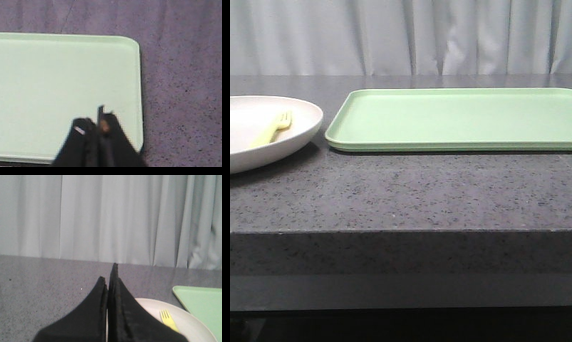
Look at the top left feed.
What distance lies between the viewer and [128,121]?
0.403m

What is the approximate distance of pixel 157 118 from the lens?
41.2 cm

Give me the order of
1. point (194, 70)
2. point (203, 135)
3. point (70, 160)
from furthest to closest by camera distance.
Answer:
1. point (194, 70)
2. point (203, 135)
3. point (70, 160)

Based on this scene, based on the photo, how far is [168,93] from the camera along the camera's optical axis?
45.3 centimetres

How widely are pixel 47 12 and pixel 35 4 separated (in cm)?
6.0

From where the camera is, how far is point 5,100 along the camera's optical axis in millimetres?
428

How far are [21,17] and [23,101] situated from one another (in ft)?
0.903

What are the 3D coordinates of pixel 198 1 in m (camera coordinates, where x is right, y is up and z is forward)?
(0.174, 0.163, 0.725)

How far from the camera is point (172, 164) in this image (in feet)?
1.169

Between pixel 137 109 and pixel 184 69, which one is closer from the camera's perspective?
pixel 137 109

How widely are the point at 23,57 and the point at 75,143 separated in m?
0.437

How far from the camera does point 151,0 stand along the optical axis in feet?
2.393

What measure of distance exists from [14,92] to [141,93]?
0.155m

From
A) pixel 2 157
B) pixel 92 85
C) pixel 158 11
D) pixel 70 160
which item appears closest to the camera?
pixel 70 160

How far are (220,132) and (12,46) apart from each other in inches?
12.55

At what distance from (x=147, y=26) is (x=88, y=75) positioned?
192 mm

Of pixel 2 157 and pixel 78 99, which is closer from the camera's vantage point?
pixel 2 157

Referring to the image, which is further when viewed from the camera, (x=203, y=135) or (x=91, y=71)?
(x=91, y=71)

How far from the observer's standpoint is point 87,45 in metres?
0.549

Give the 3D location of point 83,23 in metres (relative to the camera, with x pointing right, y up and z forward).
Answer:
(-0.048, 0.105, 0.630)

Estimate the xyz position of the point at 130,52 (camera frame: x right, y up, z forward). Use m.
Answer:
(0.029, 0.045, 0.533)

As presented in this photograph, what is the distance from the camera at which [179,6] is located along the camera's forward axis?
2.314ft

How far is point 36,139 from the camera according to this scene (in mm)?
376
